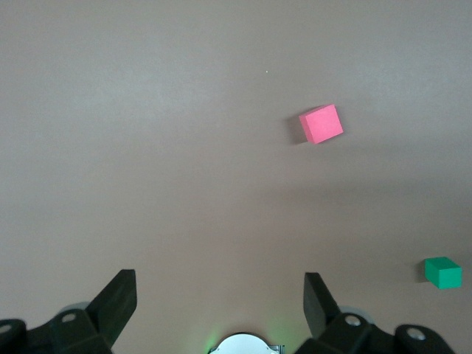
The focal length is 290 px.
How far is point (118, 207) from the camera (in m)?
0.66
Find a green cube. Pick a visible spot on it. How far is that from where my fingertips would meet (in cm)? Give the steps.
Where the fingertips would meet: pixel (220, 288), depth ≈ 16.4 cm
Green cube: pixel (443, 272), depth ≈ 63.2 cm
Forward = object depth - fingertip depth = 63.2 - 16.4 = 46.8 cm
Right of the fingertips ≈ 46.9 cm
Down from the fingertips ≈ 14.4 cm
Distance = sqrt(forward^2 + right^2 + down^2) = sqrt(46.8^2 + 46.9^2 + 14.4^2) = 67.8 cm
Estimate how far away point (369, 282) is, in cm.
69.5
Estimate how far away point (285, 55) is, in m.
0.58
